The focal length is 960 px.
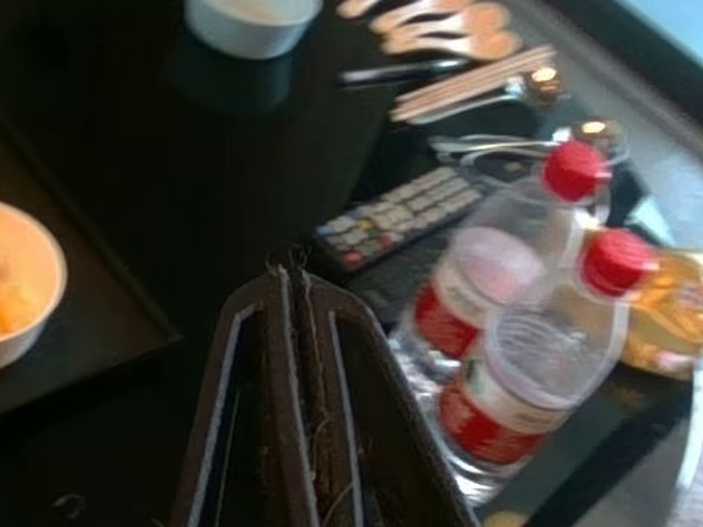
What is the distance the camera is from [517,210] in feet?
1.84

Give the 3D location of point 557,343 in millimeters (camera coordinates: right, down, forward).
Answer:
(104, 42, 514)

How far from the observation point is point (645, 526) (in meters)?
0.65

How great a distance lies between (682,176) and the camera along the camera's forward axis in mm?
1851

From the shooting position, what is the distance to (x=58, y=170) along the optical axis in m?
0.68

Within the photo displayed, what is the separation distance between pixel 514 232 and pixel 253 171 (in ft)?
0.87

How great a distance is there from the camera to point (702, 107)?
6.619 feet

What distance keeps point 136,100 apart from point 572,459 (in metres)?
0.43

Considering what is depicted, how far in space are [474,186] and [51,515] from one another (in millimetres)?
454

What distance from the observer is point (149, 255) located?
2.157 ft

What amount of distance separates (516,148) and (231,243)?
325mm

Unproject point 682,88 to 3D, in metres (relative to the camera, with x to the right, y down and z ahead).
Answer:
(0.646, -0.343, 2.037)

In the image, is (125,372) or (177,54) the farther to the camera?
(177,54)

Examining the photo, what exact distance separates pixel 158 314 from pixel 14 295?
0.10m

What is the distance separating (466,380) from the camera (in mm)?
548

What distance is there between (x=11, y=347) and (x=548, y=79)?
64.1cm

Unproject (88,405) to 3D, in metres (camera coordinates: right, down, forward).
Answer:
(-0.159, 0.085, 0.554)

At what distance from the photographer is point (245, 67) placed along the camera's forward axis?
85.6 centimetres

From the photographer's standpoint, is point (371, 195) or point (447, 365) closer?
point (447, 365)

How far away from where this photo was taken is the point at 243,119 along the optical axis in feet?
2.63
